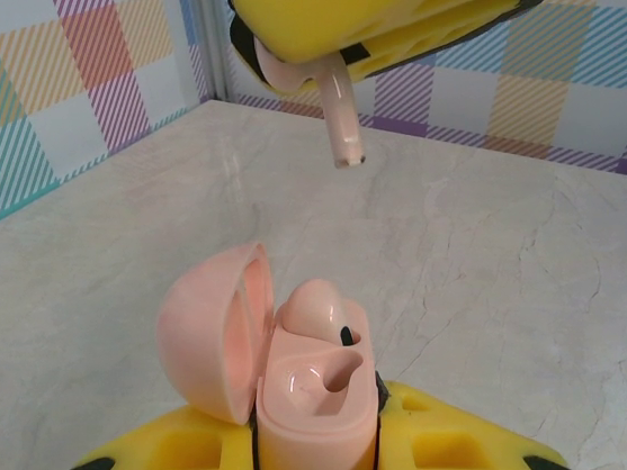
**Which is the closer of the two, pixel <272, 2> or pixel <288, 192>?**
Pixel <272, 2>

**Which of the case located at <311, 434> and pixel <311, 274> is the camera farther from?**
Pixel <311, 274>

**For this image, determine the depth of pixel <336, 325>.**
Roughly 87 millimetres

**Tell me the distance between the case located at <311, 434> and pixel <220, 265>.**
Roughly 31 millimetres

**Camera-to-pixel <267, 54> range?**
Roughly 80 millimetres

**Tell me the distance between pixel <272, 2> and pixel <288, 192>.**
Roughly 449 millimetres

